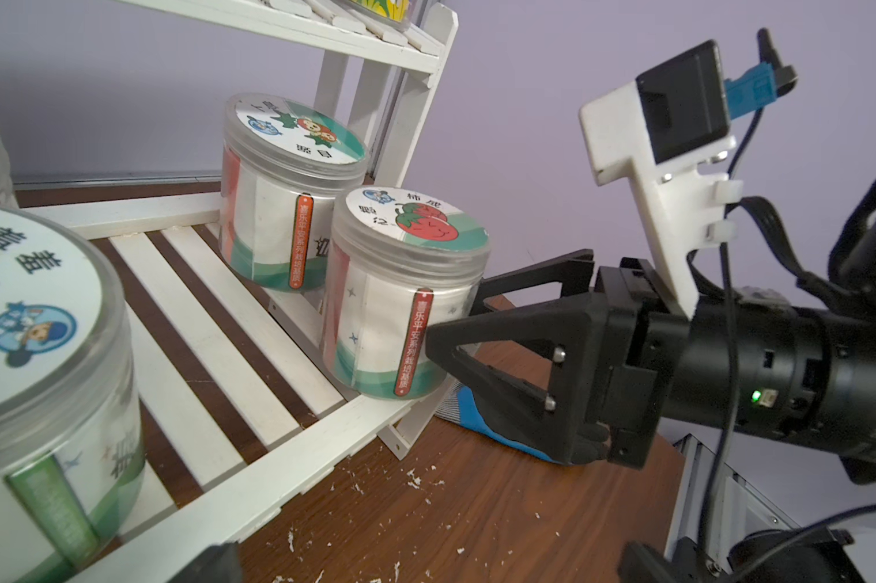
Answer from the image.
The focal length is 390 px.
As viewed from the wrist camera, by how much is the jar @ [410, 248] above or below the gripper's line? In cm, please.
up 4.1

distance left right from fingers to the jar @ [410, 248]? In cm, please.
left 0.3

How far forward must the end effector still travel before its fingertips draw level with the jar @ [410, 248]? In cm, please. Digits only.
10.8

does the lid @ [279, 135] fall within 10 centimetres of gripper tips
no

